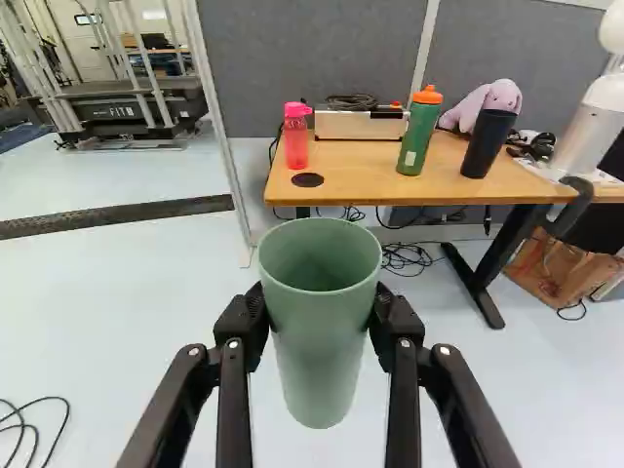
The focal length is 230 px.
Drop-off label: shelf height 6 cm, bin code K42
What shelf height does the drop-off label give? The label gives a shelf height of 6 cm.
Is it the green bottle at pixel (418, 137) or the green cup at pixel (320, 362) that's farther from the camera? The green bottle
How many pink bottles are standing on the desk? There is one pink bottle.
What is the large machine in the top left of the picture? It is a treadmill.
Need to know if pixel (158, 377) is further from the camera than the counter at pixel (365, 165). Yes
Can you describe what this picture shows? A gripper holds a pale green cup above a light floor, with a wooden-topped desk holding bottles and other items behind it and a treadmill in the background.
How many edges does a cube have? A cube has 12 edges.
